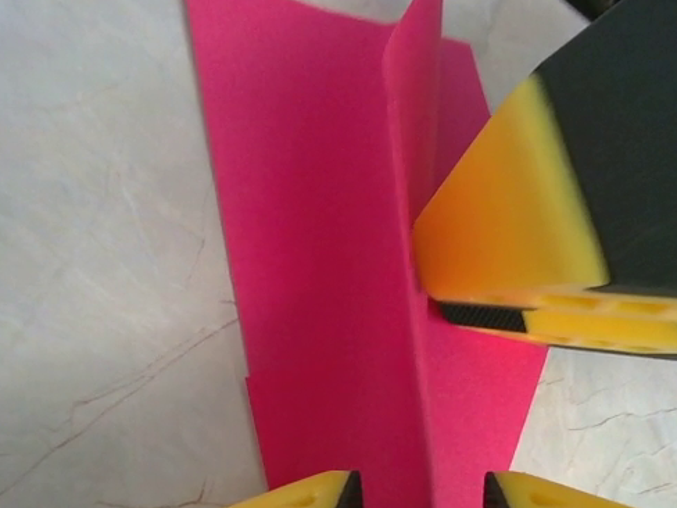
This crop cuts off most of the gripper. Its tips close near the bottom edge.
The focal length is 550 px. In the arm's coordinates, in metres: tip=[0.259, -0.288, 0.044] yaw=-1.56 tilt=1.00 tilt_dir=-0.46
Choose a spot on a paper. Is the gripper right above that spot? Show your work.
Paper: at (335, 140)
Spot straight below the gripper: (345, 505)
Gap right in the image: about -0.010 m
Gap up in the image: about 0.086 m
Image right, in the arm's axes = (cos(yaw), sin(yaw)) = (cos(-1.56), sin(-1.56)) = (0.011, -1.000)
Image up, in the arm's axes = (-sin(yaw), cos(yaw)) = (1.000, 0.011)
Move = gap right * image right + gap up * image up = -0.010 * (0.011, -1.000) + 0.086 * (1.000, 0.011) = (0.086, 0.011) m
New position = tip + move = (0.259, -0.288) + (0.086, 0.011) = (0.345, -0.277) m
Length of the move = sqrt(0.086^2 + 0.011^2) = 0.087 m
Lined up (within 0.02 m)? 0.087 >= 0.02, so no
